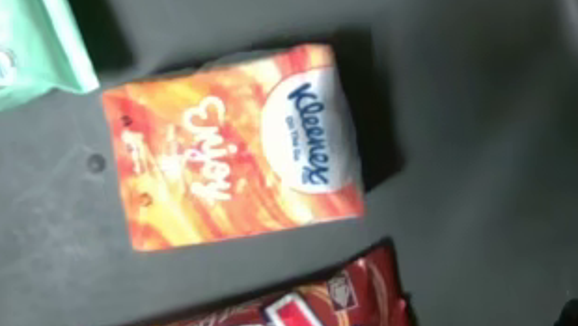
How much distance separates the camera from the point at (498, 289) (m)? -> Approximately 0.210 metres.
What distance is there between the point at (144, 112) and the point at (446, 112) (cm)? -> approx 9.6 centimetres
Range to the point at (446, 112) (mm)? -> I'd say 197 millimetres.
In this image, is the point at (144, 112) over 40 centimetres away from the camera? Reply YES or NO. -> NO
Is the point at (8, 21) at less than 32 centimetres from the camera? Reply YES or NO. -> YES
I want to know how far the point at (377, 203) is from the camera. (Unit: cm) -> It's about 20.7 centimetres away.
